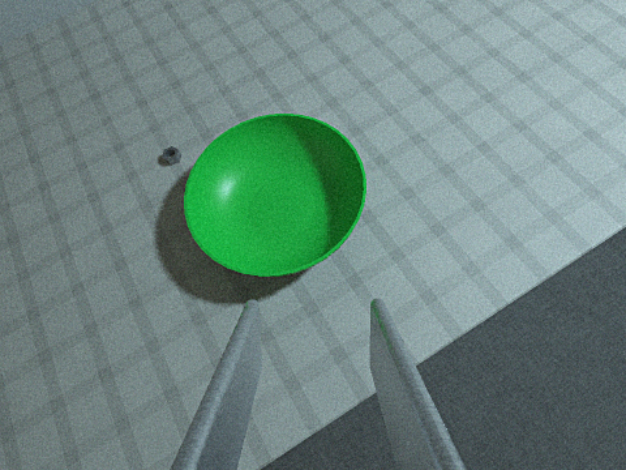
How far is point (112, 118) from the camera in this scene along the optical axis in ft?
1.720

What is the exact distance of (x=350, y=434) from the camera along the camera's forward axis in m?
0.969

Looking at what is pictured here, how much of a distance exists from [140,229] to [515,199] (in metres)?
0.423

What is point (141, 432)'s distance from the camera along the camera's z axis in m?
0.364

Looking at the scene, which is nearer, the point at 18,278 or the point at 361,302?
the point at 361,302

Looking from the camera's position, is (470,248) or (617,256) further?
(617,256)

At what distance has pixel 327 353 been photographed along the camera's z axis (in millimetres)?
375

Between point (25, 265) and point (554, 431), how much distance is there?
1.117 metres

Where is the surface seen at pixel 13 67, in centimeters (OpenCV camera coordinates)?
(-45.9, -25.7, 58.7)

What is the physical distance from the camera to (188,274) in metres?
0.422

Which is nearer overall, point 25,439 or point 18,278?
point 25,439

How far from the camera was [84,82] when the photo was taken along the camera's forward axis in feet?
1.828

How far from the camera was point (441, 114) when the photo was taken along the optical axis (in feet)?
1.543

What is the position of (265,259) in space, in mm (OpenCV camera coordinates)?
(-50, 25, 406)

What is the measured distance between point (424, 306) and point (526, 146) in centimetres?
22.3

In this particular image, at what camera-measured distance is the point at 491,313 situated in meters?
0.374

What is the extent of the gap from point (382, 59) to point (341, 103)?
0.296 feet
